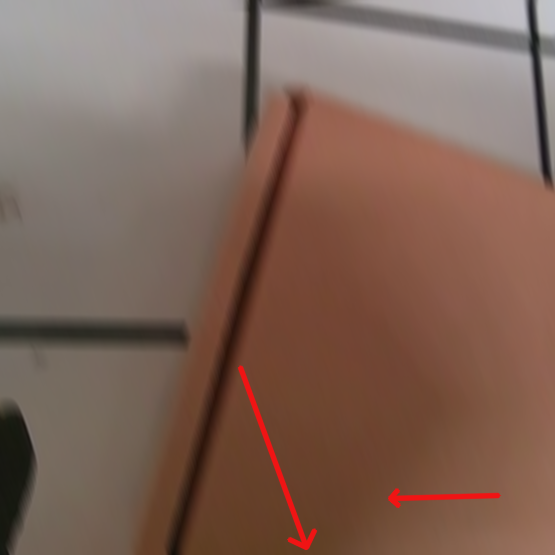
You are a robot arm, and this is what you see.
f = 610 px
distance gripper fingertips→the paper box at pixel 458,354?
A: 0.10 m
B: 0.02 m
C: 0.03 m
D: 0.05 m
D

